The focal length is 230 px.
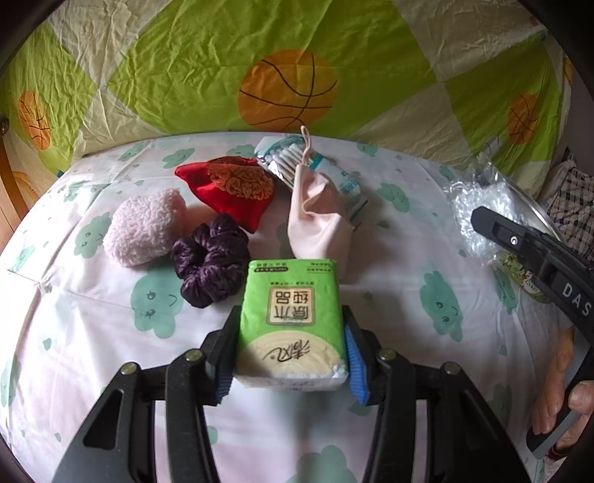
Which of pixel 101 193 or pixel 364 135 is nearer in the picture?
pixel 101 193

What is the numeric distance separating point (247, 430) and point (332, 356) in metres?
0.063

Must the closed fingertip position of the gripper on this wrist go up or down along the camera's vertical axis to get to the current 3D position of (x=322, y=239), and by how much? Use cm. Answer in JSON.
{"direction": "up", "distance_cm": 4.4}

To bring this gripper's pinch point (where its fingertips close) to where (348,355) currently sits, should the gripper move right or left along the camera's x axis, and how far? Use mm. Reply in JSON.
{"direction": "right", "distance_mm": 25}

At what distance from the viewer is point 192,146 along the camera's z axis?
0.308m

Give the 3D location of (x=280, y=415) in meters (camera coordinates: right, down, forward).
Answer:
(-0.005, 0.085, 0.098)

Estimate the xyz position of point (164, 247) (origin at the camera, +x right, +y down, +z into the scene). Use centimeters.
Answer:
(-8.9, -0.5, 14.4)

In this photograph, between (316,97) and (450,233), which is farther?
(316,97)

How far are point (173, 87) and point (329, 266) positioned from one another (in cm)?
34.5

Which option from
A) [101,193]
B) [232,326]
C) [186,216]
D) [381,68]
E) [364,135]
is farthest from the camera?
[364,135]

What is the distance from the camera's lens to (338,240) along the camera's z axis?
0.150 metres

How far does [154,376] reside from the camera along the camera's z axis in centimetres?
6.6

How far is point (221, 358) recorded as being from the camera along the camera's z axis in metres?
0.075

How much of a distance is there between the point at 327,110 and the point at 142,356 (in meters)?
0.384

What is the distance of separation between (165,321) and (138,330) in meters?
0.021

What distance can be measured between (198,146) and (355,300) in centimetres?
31.6

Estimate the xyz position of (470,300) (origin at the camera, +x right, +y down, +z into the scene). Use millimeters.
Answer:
(167, 43, 159)

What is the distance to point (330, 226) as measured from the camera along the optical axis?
0.145 metres

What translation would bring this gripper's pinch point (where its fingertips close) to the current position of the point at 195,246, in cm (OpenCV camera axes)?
(-6.1, -4.0, 0.8)

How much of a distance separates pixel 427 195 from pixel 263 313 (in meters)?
0.292

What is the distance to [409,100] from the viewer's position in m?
0.282

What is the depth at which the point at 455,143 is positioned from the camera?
0.339 m

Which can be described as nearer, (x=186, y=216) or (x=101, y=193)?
(x=186, y=216)

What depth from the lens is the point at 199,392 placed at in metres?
0.064

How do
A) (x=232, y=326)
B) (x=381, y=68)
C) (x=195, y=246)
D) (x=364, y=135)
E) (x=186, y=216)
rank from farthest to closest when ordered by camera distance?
(x=364, y=135) > (x=381, y=68) > (x=186, y=216) > (x=195, y=246) > (x=232, y=326)

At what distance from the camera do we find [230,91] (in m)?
0.262

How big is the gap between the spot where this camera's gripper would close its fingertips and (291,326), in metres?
0.033
